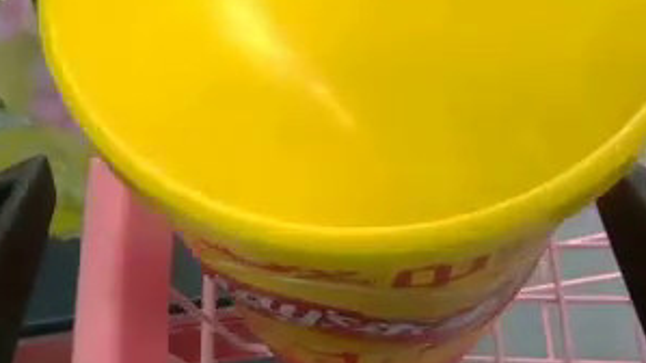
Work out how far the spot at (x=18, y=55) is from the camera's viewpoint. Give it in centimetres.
Around 29.1 centimetres.
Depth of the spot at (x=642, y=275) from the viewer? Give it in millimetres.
Around 111 millimetres.
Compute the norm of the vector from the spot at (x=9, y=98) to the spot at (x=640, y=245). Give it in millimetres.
Around 285 millimetres.
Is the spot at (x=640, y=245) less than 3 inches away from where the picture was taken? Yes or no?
No.
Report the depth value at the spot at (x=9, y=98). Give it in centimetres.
Around 31.5 centimetres.
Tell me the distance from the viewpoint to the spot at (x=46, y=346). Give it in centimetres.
Around 41.5 centimetres.
